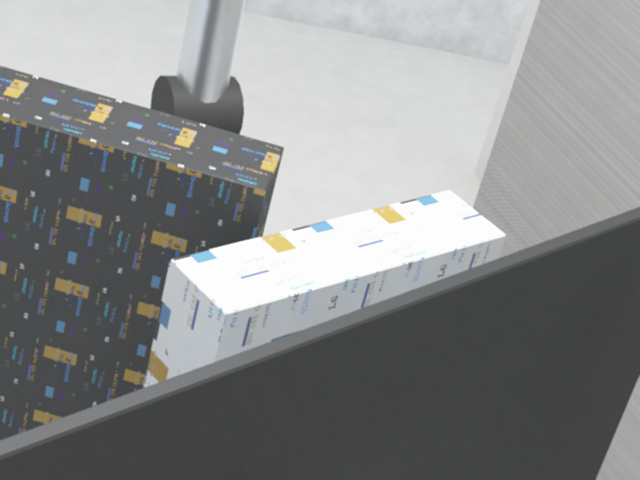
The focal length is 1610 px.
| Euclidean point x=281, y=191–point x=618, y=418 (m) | 2.17 |
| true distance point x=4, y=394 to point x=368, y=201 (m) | 2.08 |
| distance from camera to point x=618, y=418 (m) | 0.87 |
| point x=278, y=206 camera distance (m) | 2.97 |
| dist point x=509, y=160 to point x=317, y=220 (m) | 1.50 |
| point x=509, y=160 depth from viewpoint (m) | 1.47 |
